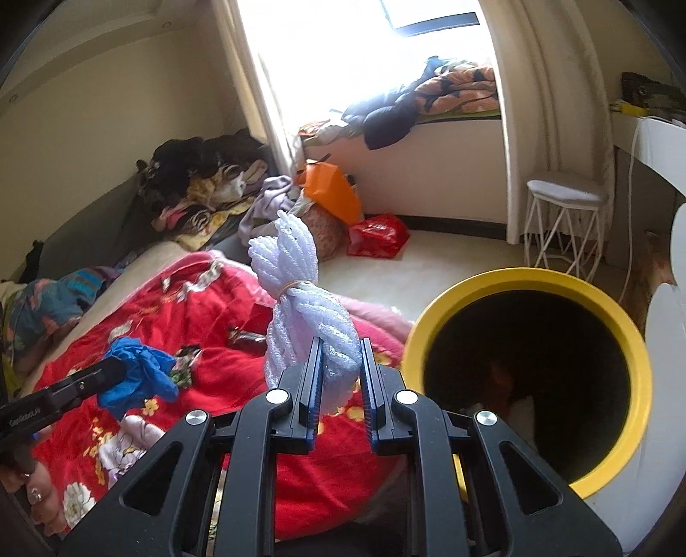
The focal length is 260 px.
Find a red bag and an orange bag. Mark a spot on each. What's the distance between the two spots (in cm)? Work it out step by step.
Red bag: at (382, 236), depth ≈ 141.0 cm
Orange bag: at (327, 186), depth ≈ 141.7 cm
Gap in the image plane ≈ 41.8 cm
Depth gap = 141.7 - 141.0 = 0.7 cm
Straight-line distance = sqrt(gap in the image plane^2 + depth gap^2) = sqrt(41.8^2 + 0.7^2) = 41.8 cm
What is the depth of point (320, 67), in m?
1.533
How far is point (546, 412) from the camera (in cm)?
26.1
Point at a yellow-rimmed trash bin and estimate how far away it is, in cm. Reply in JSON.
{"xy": [477, 325], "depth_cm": 28.4}
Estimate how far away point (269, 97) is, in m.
1.439
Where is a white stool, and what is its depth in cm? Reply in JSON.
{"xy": [549, 190], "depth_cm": 63.4}
